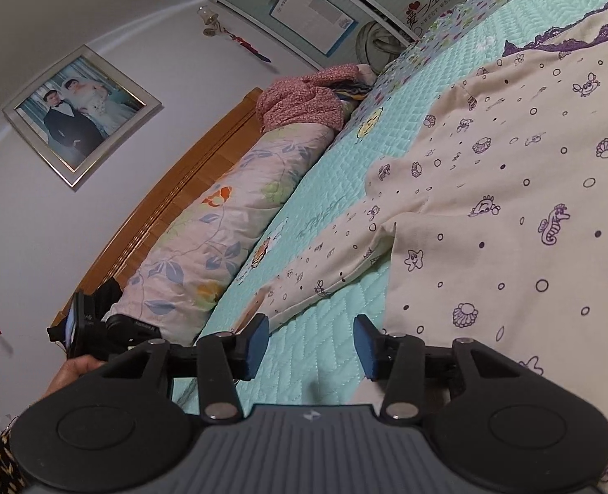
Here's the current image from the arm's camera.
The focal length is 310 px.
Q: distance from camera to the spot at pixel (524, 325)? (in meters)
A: 0.073
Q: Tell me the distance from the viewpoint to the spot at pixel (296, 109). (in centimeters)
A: 108.1
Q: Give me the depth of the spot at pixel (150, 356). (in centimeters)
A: 7.8
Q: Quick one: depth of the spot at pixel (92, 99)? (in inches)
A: 52.7
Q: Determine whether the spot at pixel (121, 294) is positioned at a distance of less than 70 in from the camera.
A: yes
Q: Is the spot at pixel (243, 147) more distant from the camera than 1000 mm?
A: yes
